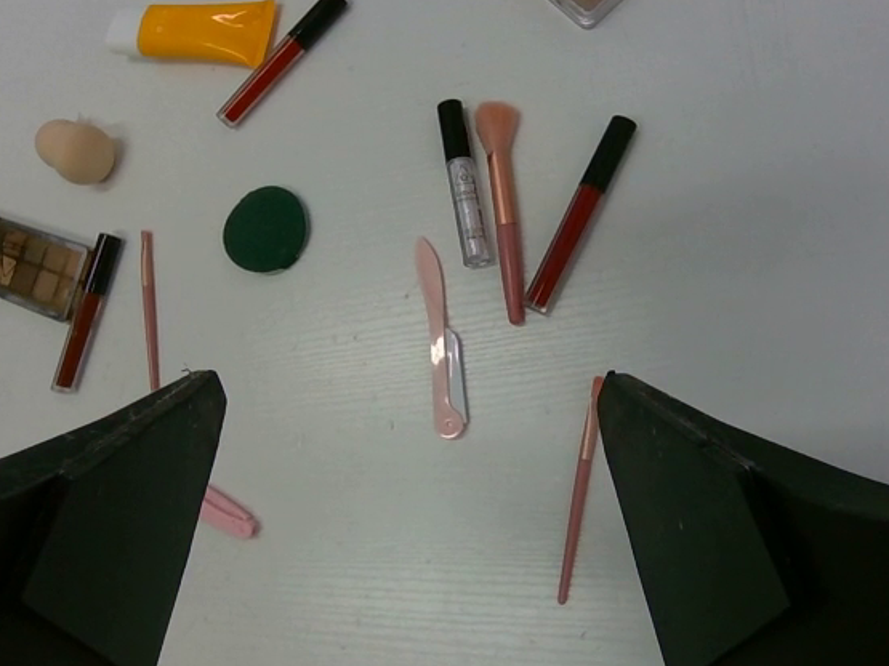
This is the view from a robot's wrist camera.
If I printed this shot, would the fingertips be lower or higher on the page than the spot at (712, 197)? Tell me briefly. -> In the shot, the fingertips appear lower than the spot at (712, 197).
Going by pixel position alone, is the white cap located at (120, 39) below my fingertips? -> No.
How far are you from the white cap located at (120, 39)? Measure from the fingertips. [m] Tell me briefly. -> Roughly 0.370 m.
